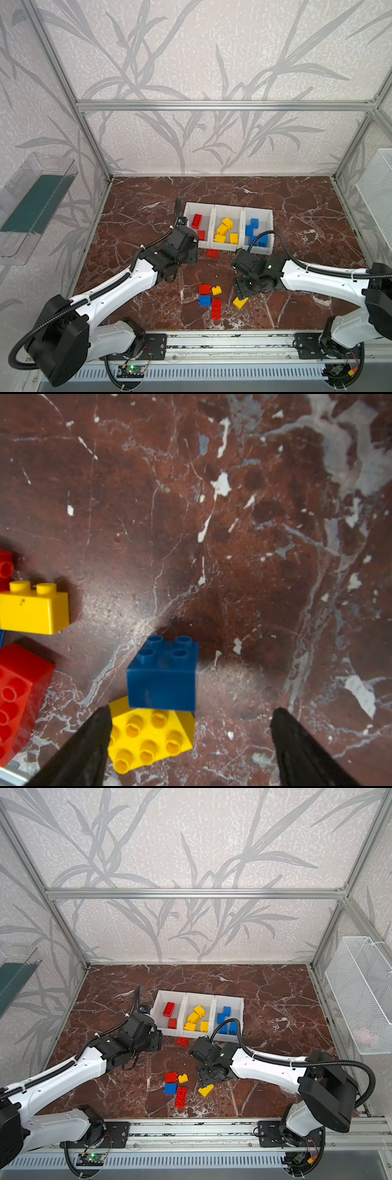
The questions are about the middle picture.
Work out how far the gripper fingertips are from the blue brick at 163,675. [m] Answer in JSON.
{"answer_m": 0.019}

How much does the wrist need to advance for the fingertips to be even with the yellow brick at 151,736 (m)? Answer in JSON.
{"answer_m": 0.013}

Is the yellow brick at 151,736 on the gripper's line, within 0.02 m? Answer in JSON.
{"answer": false}

